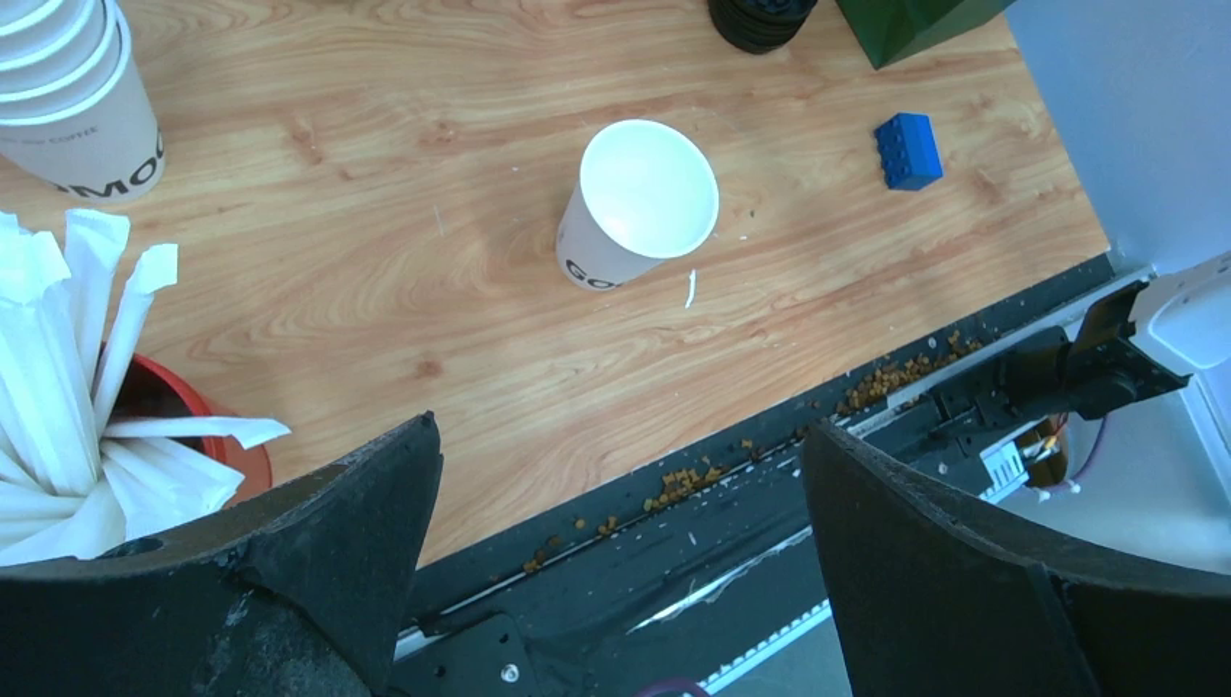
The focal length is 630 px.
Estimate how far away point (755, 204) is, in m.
0.537
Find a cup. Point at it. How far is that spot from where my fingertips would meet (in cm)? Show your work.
Where the fingertips would meet: pixel (620, 428), depth ≈ 14.9 cm
Cup: pixel (639, 221), depth ≈ 36.5 cm
Ahead = object depth − fingertip depth = 36.5 − 14.9 = 21.6 cm
Right of the fingertips ≈ 0.9 cm
Down from the fingertips ≈ -9.5 cm
Straight-line distance = √(ahead² + right² + down²) = √(21.6² + 0.9² + (-9.5)²) = 23.6 cm
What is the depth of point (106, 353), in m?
0.200
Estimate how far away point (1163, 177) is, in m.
0.698
